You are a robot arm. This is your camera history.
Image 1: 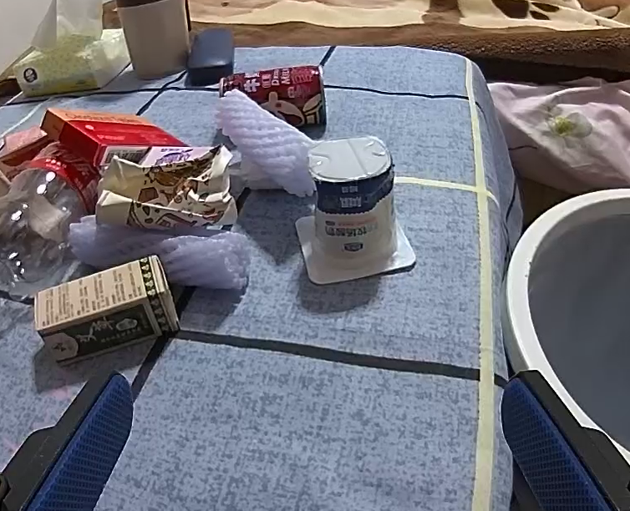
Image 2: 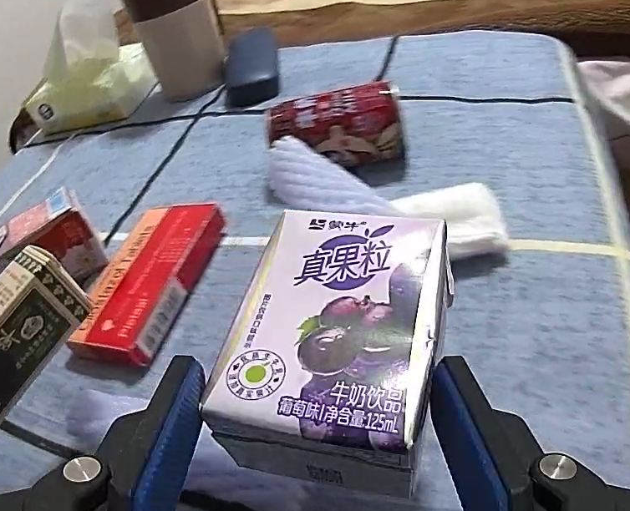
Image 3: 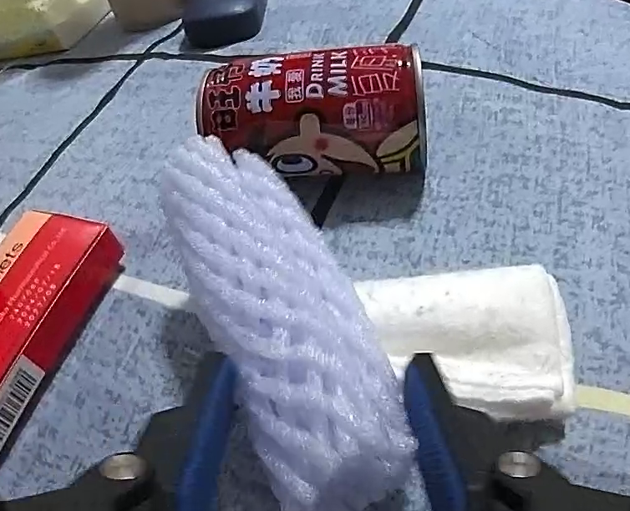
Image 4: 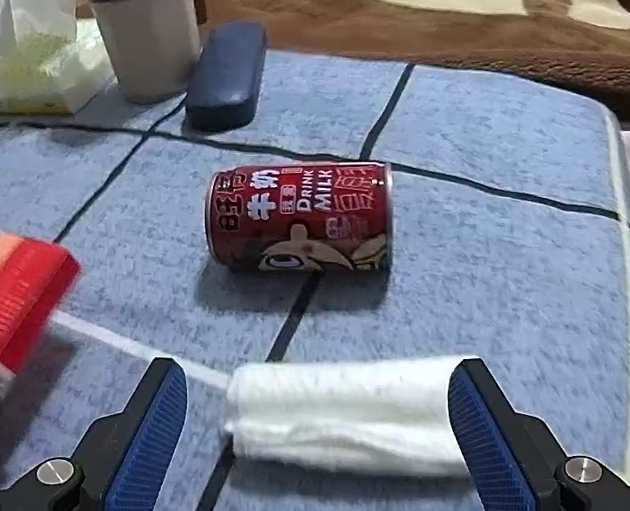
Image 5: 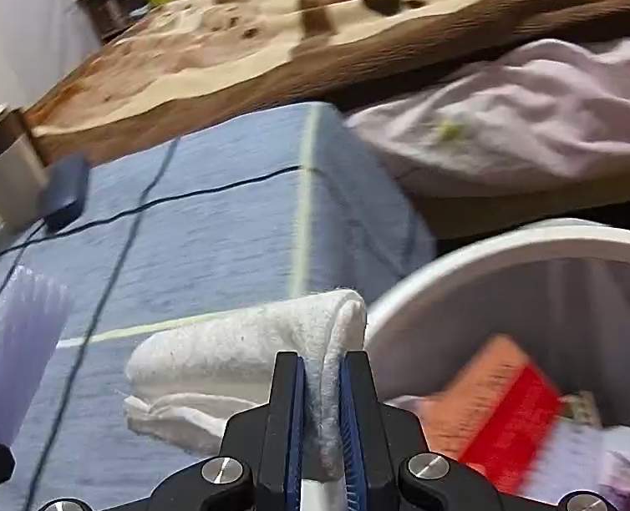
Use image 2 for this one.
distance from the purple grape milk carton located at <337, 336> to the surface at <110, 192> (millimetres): 330
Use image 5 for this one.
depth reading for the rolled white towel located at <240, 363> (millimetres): 135
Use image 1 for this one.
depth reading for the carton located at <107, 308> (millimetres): 236
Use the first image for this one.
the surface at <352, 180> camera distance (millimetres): 255
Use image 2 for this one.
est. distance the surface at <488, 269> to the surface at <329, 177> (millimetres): 92
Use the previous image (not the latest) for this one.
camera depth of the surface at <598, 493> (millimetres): 69
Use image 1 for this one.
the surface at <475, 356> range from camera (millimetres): 234
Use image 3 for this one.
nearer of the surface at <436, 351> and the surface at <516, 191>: surface at <436, 351>
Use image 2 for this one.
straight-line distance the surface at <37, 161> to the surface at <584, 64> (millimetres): 611
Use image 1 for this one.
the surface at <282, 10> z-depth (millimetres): 925
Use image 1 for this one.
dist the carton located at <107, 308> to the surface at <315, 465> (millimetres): 123
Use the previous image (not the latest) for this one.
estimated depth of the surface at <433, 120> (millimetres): 338
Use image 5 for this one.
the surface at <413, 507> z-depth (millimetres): 76
